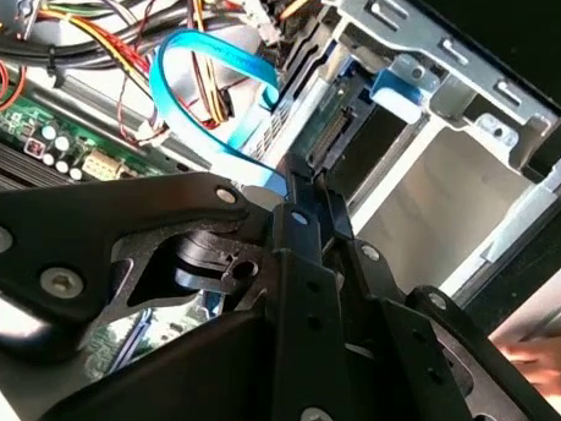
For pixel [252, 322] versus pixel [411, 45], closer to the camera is pixel [252, 322].
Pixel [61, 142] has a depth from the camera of 12 in.
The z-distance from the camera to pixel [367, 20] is 5 in.
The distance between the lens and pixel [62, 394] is 3 in.
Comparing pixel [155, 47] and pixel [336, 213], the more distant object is pixel [155, 47].
